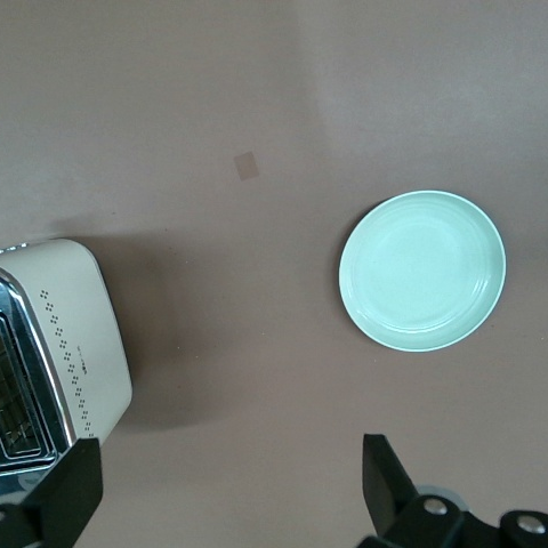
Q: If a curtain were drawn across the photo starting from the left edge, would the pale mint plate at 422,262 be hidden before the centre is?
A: no
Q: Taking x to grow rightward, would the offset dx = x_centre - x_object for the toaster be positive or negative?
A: positive
